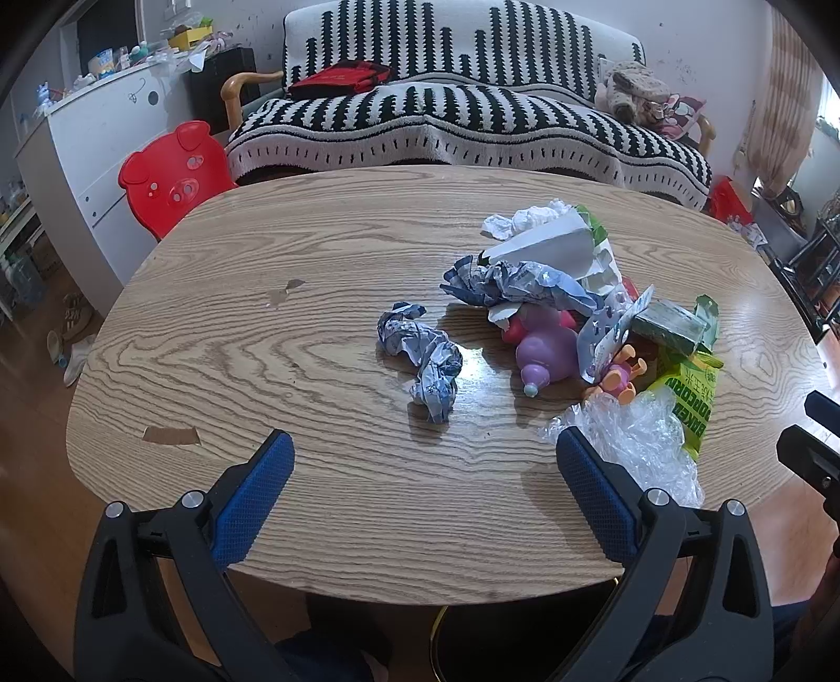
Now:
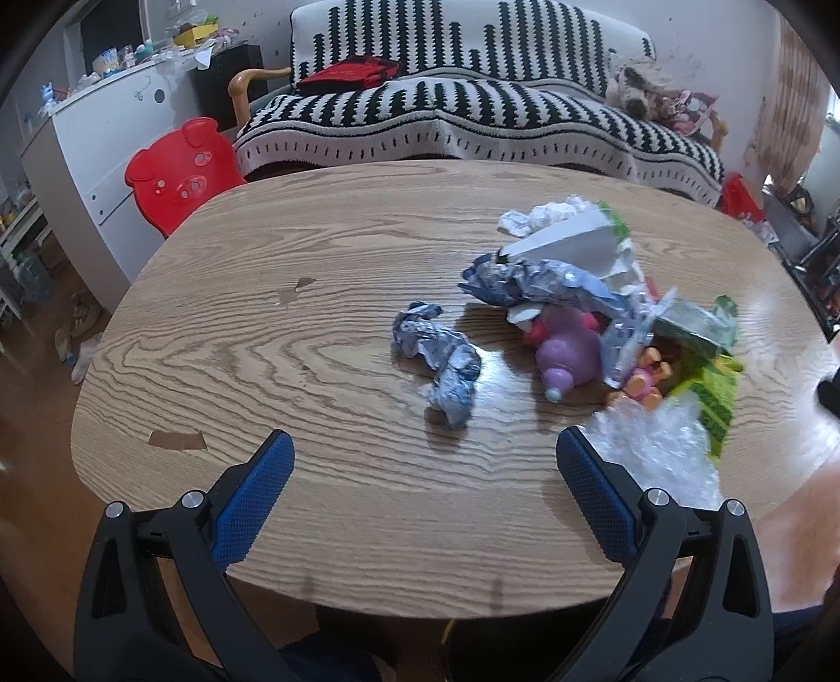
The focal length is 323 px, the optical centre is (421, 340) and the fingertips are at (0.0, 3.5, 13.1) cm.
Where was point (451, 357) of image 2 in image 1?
[433, 354]
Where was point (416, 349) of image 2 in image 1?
[400, 347]
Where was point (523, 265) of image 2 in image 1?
[502, 267]
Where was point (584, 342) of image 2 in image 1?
[560, 339]
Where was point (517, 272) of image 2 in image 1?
[497, 273]
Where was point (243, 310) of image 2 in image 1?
[235, 311]
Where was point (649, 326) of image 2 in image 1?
[626, 324]
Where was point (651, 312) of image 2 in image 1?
[628, 311]
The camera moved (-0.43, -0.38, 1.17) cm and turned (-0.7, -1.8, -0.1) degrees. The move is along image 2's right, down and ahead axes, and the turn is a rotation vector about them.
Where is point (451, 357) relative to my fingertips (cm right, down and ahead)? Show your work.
Same point in image 1: (433, 354)
Lens distortion: small
Without the rotation = (433, 354) rotated by (0.7, 1.8, 0.1) degrees = (443, 350)
Parallax in x = 443 - 451 = -8 px, too small to triangulate
Depth ≈ 19.2 cm
Right of the camera = (x - centre x) * depth / focal length = (451 - 421) * 19.2 / 323 = 1.8 cm
Down from the camera = (y - centre y) * depth / focal length = (357 - 340) * 19.2 / 323 = 1.0 cm
Offset = (right, down, depth) - fingertips = (1.8, 1.0, 19.2) - (0.0, 3.5, 13.1) = (1.8, -2.5, 6.1) cm
Is that point where the fingertips would close? no
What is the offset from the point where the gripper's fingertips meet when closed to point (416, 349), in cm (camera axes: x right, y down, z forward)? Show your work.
Same point in image 1: (400, 347)
Lens distortion: small
Without the rotation = (400, 347) rotated by (0.7, 1.8, 0.1) degrees = (410, 343)
Parallax in x = 410 - 416 = -6 px, too small to triangulate
Depth ≈ 22.4 cm
Right of the camera = (x - centre x) * depth / focal length = (416 - 421) * 22.4 / 323 = -0.3 cm
Down from the camera = (y - centre y) * depth / focal length = (349 - 340) * 22.4 / 323 = 0.6 cm
Offset = (right, down, depth) - fingertips = (-0.3, 0.6, 22.4) - (0.0, 3.5, 13.1) = (-0.3, -2.9, 9.3) cm
Is that point where the fingertips would close? no
